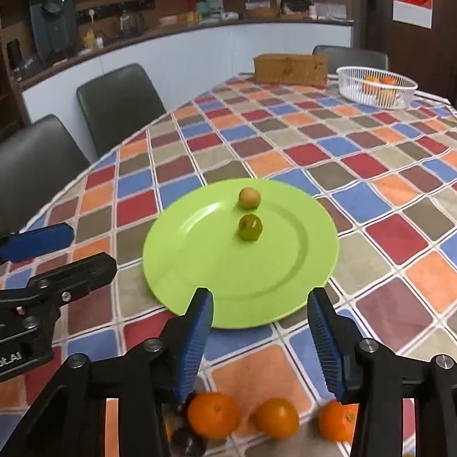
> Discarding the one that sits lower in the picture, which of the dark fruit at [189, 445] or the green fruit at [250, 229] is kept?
The green fruit
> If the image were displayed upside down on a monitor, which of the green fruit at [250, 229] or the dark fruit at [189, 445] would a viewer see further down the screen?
The green fruit
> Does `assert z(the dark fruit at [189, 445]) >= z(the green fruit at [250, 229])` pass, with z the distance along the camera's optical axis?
No
